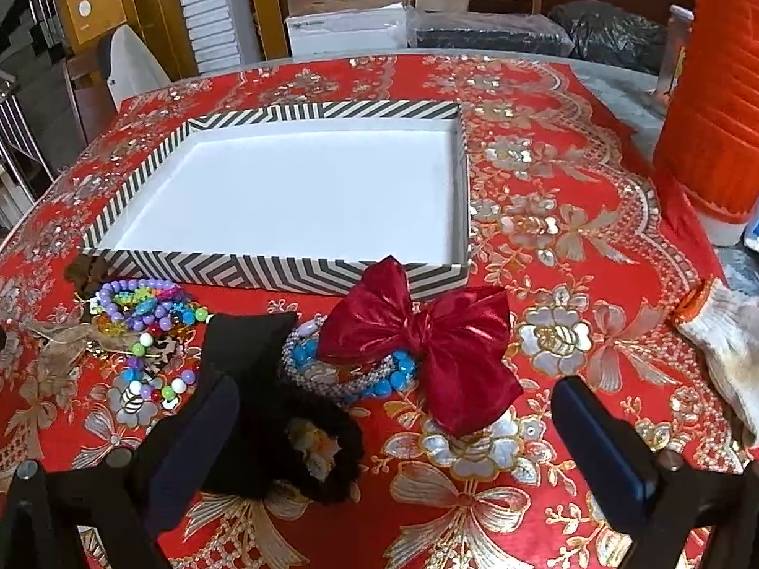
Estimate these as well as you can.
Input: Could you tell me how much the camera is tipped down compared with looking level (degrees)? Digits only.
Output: 50
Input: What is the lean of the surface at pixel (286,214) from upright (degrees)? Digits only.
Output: 89
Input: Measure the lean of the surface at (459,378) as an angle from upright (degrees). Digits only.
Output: 80
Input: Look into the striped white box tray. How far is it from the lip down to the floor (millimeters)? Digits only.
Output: 34
